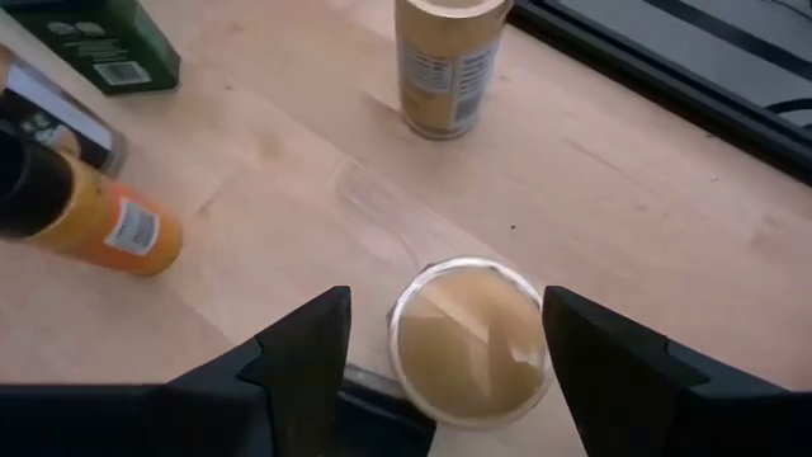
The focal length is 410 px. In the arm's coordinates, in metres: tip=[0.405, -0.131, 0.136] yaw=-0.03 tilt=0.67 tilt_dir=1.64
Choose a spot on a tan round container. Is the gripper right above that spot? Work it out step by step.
Tan round container: at (470, 354)
Going straight down, the gripper lands at: (447, 313)
Gap right in the image ≈ 0.007 m
Gap up in the image ≈ -0.014 m
Image right, in the arm's axes = (cos(yaw), sin(yaw)) = (cos(-0.03), sin(-0.03)) = (1.000, -0.030)
Image up, in the arm's axes = (-sin(yaw), cos(yaw)) = (0.030, 1.000)
Move = gap right × image right + gap up × image up = 0.007 × (1.000, -0.030) + (-0.014) × (0.030, 1.000) = (0.007, -0.014) m
Target = tip + move = (0.405, -0.131) + (0.007, -0.014) = (0.412, -0.145) m
Length of the move = √(0.007² + (-0.014)²) = 0.016 m
Lined up (within 0.02 m)? 0.016 < 0.02, so yes
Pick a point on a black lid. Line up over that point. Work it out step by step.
Black lid: at (34, 170)
Going straight down, the gripper lands at: (447, 313)
Gap right in the image ≈ -0.167 m
Gap up in the image ≈ 0.058 m
Image right, in the arm's axes = (cos(yaw), sin(yaw)) = (cos(-0.03), sin(-0.03)) = (1.000, -0.030)
Image up, in the arm's axes = (-sin(yaw), cos(yaw)) = (0.030, 1.000)
Move = gap right × image right + gap up × image up = -0.167 × (1.000, -0.030) + 0.058 × (0.030, 1.000) = (-0.165, 0.063) m
Target = tip + move = (0.405, -0.131) + (-0.165, 0.063) = (0.240, -0.068) m
Length of the move = √((-0.165)² + 0.063²) = 0.177 m
Lined up before the move (within 0.02 m)? 0.177 ≥ 0.02, so no
